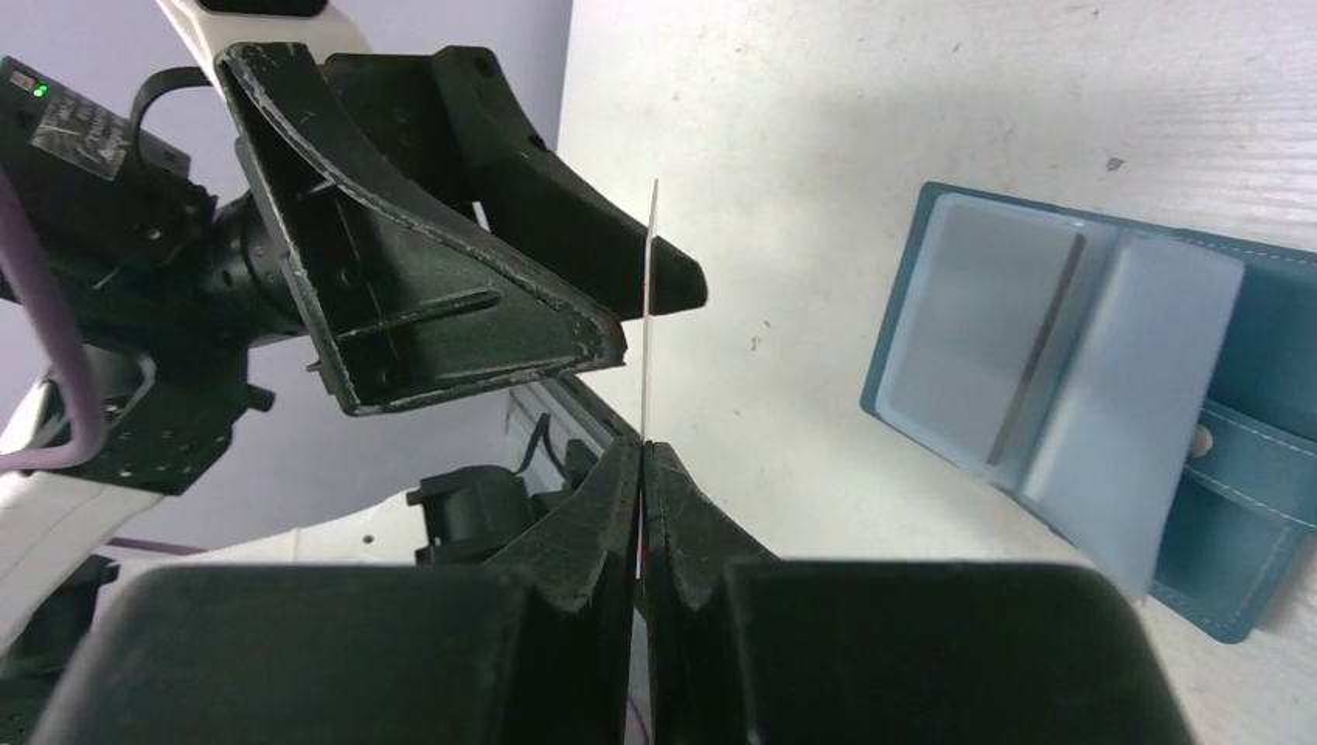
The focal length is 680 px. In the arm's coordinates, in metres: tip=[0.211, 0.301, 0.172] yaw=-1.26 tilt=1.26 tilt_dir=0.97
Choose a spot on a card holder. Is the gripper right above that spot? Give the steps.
Card holder: pixel (1058, 340)
Spot straight below the gripper: (1054, 422)
Gap right in the picture: about 0.001 m
Gap up in the picture: about 0.027 m
Picture right, in the arm's axes = (cos(yaw), sin(yaw)) = (cos(-1.26), sin(-1.26)) = (0.306, -0.952)
Picture up, in the arm's axes = (-sin(yaw), cos(yaw)) = (0.952, 0.306)
Move = gap right * picture right + gap up * picture up = 0.001 * (0.306, -0.952) + 0.027 * (0.952, 0.306) = (0.026, 0.007) m
New position = tip + move = (0.211, 0.301) + (0.026, 0.007) = (0.237, 0.308) m
Distance to move = sqrt(0.026^2 + 0.007^2) = 0.027 m
Lined up (within 0.02 m)? 0.027 >= 0.02, so no
